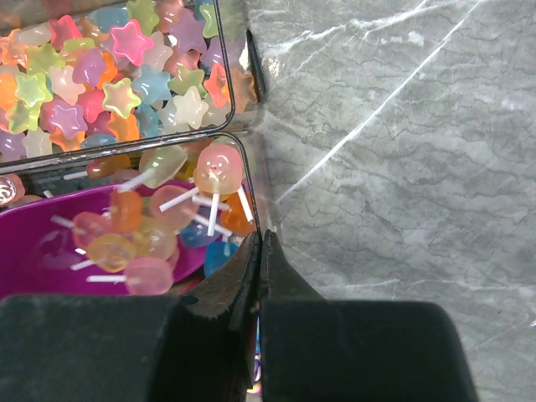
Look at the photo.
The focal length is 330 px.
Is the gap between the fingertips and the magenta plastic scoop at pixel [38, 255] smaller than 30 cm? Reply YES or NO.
YES
